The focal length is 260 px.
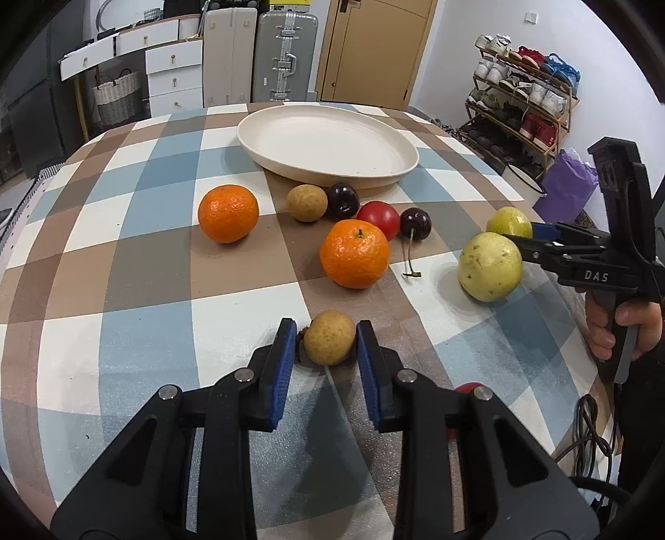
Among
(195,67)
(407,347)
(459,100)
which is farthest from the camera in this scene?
(459,100)

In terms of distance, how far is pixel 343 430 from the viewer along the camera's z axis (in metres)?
0.118

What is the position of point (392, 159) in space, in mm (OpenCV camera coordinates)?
(90, -137, 317)

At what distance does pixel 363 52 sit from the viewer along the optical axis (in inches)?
70.19

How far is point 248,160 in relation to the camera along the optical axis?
0.904 ft

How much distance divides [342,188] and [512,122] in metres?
1.763

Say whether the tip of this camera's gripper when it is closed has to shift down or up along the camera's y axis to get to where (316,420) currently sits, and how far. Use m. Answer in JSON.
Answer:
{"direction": "down", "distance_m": 0.052}

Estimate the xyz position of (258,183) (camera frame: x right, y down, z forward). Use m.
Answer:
(-0.068, -0.079, 0.247)

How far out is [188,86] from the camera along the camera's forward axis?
1.216 m

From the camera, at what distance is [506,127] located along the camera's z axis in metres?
1.191

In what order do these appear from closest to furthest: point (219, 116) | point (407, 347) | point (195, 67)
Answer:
1. point (407, 347)
2. point (219, 116)
3. point (195, 67)

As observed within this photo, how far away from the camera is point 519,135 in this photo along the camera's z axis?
112.2 centimetres

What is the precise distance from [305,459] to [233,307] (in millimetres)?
103

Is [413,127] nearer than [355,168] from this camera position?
No

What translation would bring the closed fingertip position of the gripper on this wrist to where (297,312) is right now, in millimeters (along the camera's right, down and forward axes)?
(-18, -1, 32)

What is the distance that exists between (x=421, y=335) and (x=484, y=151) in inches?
72.62

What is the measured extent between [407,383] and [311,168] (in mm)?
254

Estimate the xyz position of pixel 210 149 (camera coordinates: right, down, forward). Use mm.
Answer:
(-148, -144, 285)

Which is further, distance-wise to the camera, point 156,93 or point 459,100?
point 459,100

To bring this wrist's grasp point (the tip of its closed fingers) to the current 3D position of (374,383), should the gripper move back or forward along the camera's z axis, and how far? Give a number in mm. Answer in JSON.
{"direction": "back", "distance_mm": 56}

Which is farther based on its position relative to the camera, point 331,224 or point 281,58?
point 281,58

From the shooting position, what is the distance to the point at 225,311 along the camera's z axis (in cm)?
15.4

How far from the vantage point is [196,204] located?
21.3 centimetres

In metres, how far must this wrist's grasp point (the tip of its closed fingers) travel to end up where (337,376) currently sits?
0.035

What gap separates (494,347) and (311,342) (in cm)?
15.6

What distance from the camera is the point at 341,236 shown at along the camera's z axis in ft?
0.535

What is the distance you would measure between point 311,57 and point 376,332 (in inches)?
69.65
